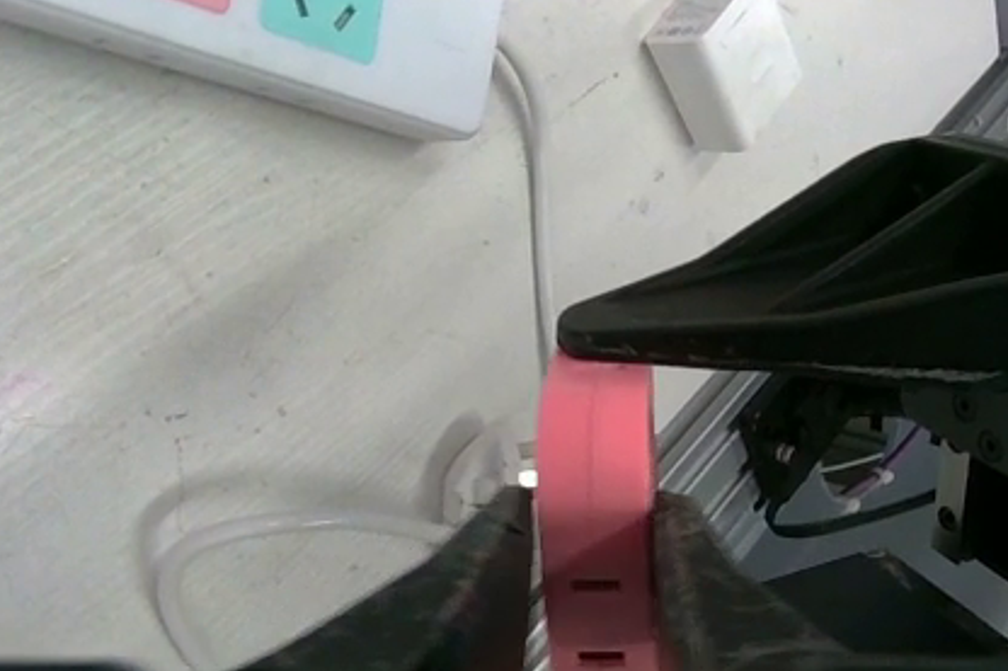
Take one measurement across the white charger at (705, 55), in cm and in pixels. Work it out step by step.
Actual size ≈ 5.6 cm
Opposite edges: (664, 76), (781, 18)
Apparent size = √((781 - 664)² + (76 - 18)²) = 131 px
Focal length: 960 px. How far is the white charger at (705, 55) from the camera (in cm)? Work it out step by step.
Depth = focal length × actual size / apparent size = 960 × 5.6 / 131 = 41.0 cm
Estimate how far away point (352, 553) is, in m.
0.336
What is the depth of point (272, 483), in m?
0.306
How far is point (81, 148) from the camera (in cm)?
24.4
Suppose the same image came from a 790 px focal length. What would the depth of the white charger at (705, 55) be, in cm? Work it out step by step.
Depth = focal length × actual size / apparent size = 790 × 5.6 / 131 = 33.8 cm
